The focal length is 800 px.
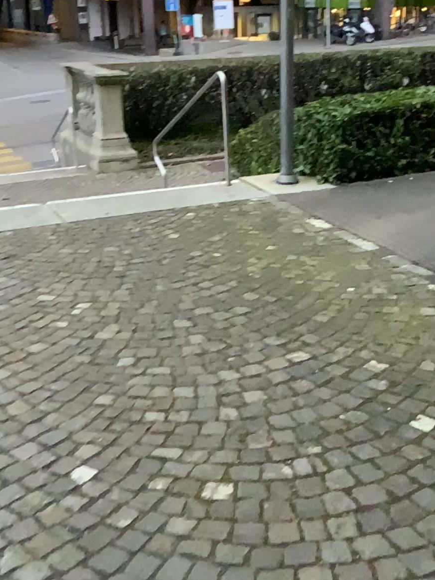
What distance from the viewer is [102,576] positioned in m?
2.26

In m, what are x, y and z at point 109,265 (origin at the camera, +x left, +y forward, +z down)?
(0.64, 4.76, -0.15)

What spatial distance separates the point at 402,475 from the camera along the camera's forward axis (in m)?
2.62

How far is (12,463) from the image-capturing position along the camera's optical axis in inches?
111

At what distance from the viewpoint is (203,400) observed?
3.17m

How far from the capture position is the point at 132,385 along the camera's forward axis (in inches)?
131

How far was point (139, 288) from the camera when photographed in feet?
14.5

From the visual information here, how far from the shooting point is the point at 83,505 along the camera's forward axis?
8.42 feet

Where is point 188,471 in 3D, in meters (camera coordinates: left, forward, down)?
(0.09, 2.70, 0.60)

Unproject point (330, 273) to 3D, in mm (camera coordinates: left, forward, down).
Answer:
(-649, 4536, -96)

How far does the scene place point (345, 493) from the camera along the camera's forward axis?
254 cm

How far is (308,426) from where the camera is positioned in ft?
9.66

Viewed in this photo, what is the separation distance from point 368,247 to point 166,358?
190 centimetres
